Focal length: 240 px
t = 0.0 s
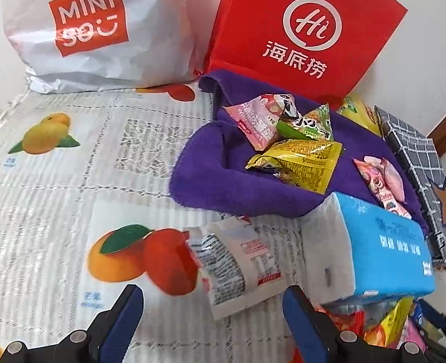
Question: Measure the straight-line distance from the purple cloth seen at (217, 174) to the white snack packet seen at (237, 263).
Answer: about 0.069 m

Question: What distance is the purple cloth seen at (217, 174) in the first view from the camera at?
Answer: about 0.183 m

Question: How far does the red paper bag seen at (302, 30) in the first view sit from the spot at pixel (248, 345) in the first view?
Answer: about 0.360 m

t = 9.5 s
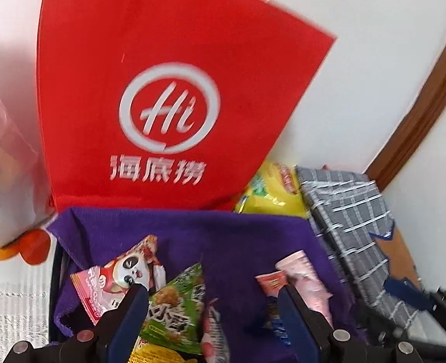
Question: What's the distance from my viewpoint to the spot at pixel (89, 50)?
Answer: about 0.133 m

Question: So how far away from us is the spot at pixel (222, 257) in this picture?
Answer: about 0.277 m

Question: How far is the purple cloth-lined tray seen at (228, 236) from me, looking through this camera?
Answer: about 0.299 m

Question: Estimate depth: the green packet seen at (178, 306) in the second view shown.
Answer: about 0.159 m

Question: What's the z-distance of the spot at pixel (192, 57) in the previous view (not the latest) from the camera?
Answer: about 0.316 m

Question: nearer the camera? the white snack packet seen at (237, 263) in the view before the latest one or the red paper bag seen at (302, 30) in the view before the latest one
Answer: the white snack packet

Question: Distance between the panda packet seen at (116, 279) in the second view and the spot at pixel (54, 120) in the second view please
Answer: about 0.141 m

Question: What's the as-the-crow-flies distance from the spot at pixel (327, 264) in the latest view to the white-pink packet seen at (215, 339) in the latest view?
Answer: about 0.203 m

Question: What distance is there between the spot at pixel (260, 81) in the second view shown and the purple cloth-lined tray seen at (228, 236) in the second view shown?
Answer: about 0.193 m

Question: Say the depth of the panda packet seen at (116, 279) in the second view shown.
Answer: about 0.160 m

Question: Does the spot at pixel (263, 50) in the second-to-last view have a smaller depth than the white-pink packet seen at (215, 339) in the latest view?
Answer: no

